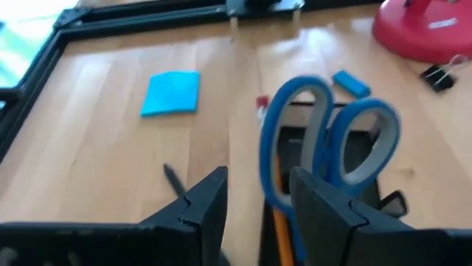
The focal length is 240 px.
Query: What direction should the gripper shift laterally to get closer to the binder clip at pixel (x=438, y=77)?
Result: right
Query: Quick one: in the image, is the scissors down or up from the binder clip?
Result: down
Query: To line up with the gripper, should the scissors travel right or left across the picture?
Result: left
Query: If the gripper picked up the scissors, would it bring it closer to the camera or farther from the camera to place it at the binder clip?
Result: farther
